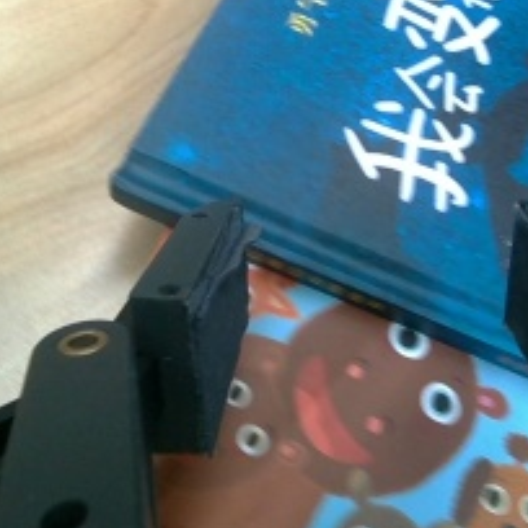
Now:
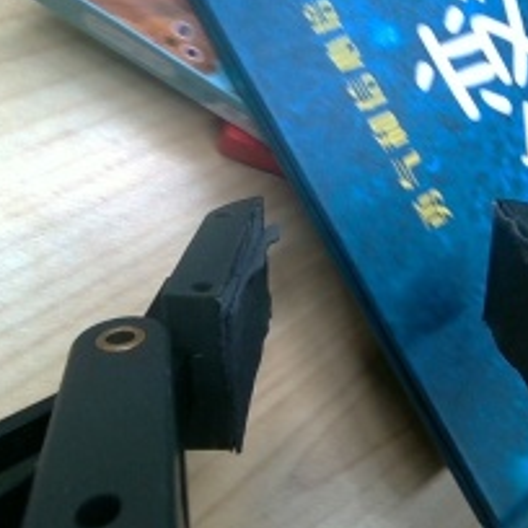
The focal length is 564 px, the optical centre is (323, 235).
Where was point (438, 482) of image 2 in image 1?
out of view
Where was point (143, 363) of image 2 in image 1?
on the gripper
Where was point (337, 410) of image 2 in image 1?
out of view
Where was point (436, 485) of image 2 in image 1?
out of view
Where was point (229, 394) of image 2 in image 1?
on the gripper
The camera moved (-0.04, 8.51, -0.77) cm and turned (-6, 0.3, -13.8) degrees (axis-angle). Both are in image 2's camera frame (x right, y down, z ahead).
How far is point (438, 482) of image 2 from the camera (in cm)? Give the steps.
In image 1: out of view, so can't triangulate
Estimated depth: about 13.3 cm
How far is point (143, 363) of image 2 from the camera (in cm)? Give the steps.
In image 1: it moves with the camera, so can't triangulate
Estimated depth: about 6.5 cm
